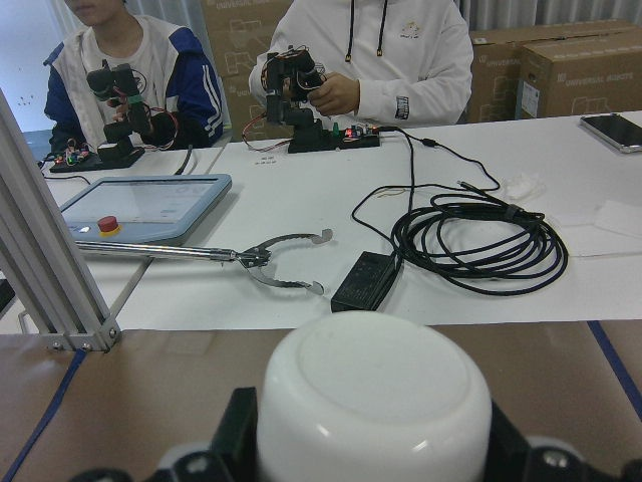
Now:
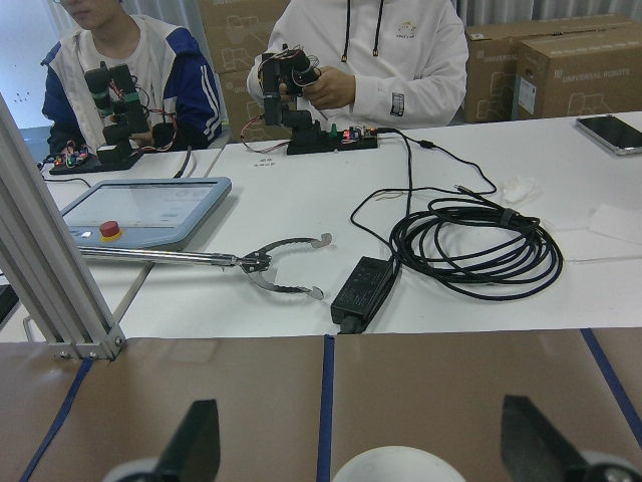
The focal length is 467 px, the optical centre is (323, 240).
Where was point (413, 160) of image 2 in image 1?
[416, 158]
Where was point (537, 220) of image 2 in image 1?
[541, 215]
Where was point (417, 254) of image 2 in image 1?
[419, 249]
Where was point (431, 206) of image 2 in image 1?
[434, 202]
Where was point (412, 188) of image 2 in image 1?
[415, 185]
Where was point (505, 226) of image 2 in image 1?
[508, 222]
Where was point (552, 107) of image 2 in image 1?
[555, 111]
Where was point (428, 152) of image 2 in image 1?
[431, 150]
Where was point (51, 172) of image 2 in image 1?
[51, 170]
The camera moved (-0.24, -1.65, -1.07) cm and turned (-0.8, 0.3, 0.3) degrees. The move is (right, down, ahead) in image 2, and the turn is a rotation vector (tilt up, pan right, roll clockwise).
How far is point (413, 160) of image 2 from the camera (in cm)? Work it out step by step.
Same point in image 1: (416, 158)
Lens distortion: small
Corrected for the turn = (416, 158) rotated by (0.8, -0.3, -0.3) degrees = (413, 151)
Shift in y = 151 − 160 = -9 px, too small to triangulate
Estimated depth ≈ 92.2 cm
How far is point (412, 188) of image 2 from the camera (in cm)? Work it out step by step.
Same point in image 1: (415, 185)
Lens distortion: small
Corrected for the turn = (415, 185) rotated by (0.8, -0.3, -0.3) degrees = (412, 178)
Shift in y = 178 − 188 = -10 px
Pixels from centre = 178 − 240 = -62 px
Depth = (focal length × move down − pixels from centre × move ahead) / shift = (467 × (-1.65) − (-62) × (-1.07)) / (-10) = (-770.55 − 66.34) / (-10) = -836.89 / (-10) = 83.7 cm
